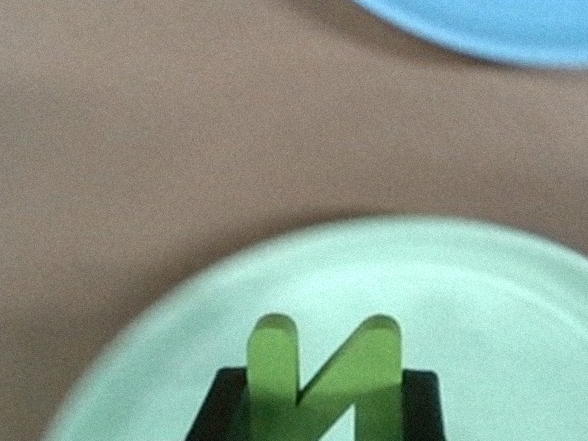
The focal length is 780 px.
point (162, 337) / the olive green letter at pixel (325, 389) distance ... 62 mm.
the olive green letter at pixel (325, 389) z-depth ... 157 mm.
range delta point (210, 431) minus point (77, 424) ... -62 mm.
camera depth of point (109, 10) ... 209 mm.
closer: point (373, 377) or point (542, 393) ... Point (373, 377).
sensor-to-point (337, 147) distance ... 217 mm.
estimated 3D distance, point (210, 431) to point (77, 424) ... 74 mm.
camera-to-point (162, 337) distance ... 205 mm.
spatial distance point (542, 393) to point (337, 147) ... 92 mm.
